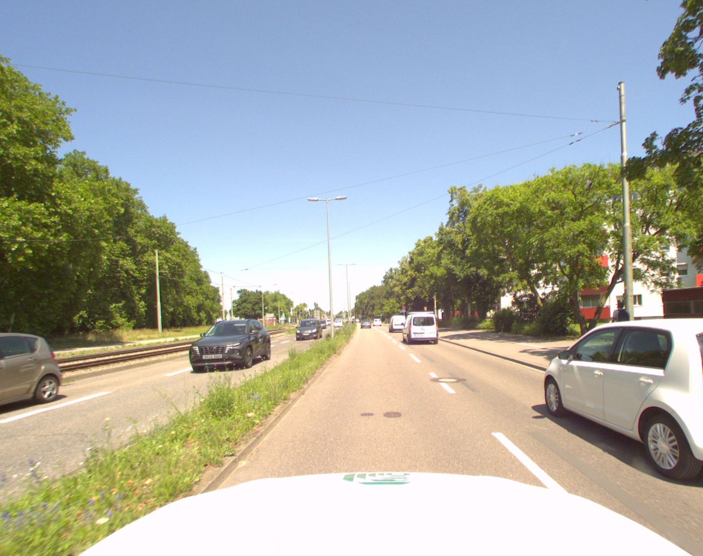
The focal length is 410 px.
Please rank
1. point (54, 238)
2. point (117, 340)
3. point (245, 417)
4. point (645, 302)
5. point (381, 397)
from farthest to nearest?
point (645, 302)
point (117, 340)
point (54, 238)
point (381, 397)
point (245, 417)

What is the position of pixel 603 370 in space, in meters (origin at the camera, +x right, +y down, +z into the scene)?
(3.00, 1.09, 4.69)

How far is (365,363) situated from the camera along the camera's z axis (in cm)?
1379

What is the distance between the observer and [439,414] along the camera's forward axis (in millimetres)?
6273

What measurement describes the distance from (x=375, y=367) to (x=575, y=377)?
7905 millimetres

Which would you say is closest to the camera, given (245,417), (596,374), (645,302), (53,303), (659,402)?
(659,402)

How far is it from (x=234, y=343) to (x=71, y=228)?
21146mm

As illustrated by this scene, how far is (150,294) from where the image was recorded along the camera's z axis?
188 ft

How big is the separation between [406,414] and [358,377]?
14.0 feet

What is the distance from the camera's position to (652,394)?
3803mm

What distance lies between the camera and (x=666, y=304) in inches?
686

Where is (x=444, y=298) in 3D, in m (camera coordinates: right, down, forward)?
(12.01, 2.61, 52.58)

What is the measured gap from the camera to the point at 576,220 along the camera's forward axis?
2008cm

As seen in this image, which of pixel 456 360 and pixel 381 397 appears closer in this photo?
pixel 381 397

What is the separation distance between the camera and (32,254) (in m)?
25.9

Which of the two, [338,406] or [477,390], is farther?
[477,390]

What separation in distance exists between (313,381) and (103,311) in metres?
49.0

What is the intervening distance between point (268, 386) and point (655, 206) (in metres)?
19.1

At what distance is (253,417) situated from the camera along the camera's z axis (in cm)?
560

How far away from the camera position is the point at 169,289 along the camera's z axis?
5514cm

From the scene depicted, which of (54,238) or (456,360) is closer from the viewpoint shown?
(456,360)

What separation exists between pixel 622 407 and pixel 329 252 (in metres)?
21.5

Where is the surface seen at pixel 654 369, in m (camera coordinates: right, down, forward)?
(3.01, 0.89, 3.90)
